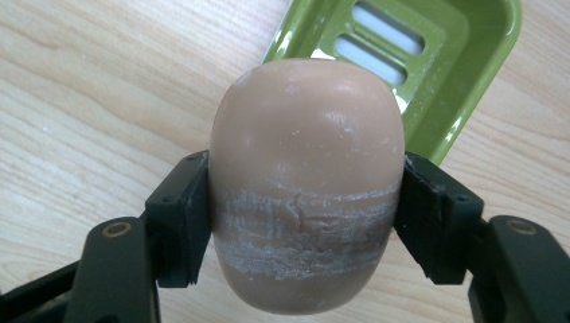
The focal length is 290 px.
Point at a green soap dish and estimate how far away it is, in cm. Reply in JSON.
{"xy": [434, 45], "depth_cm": 14.1}
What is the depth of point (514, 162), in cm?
17.6
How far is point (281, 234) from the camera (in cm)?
7.5
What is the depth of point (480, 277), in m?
0.065
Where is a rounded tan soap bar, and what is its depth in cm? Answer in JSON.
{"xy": [307, 143], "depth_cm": 6.9}
